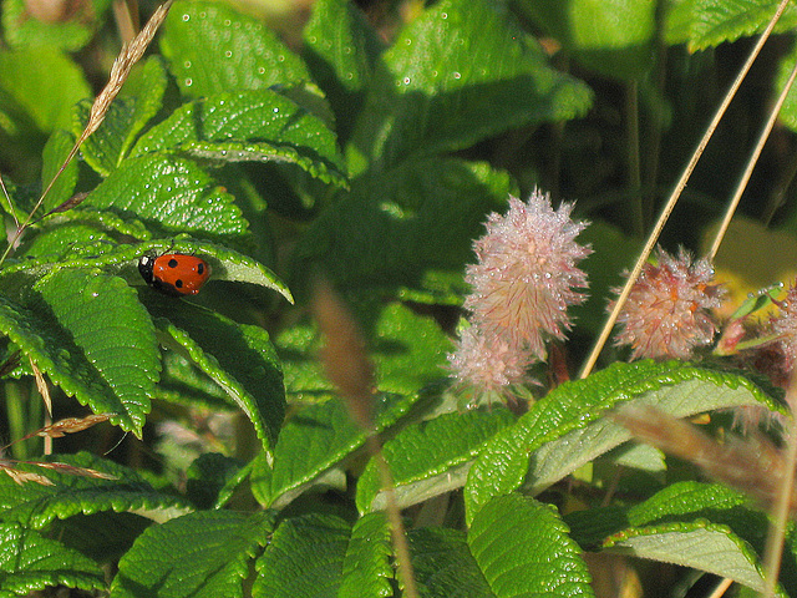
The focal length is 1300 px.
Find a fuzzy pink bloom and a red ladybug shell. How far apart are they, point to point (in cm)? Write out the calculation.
Fuzzy pink bloom: at (527, 274), depth ≈ 13.6 cm
Red ladybug shell: at (174, 273), depth ≈ 13.6 cm
Difference across the image ≈ 3.7 cm
Depth difference = 13.6 - 13.6 = 0.0 cm
Straight-line distance = √(difference across the image² + depth difference²) = √(3.7² + 0.0²) = 3.7 cm
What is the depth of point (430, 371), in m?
0.158
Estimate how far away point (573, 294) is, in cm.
13.7
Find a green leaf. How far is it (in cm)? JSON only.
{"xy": [590, 427], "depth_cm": 13.2}
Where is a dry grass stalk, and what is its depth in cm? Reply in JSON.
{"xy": [714, 455], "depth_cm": 9.9}
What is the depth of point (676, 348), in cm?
13.9
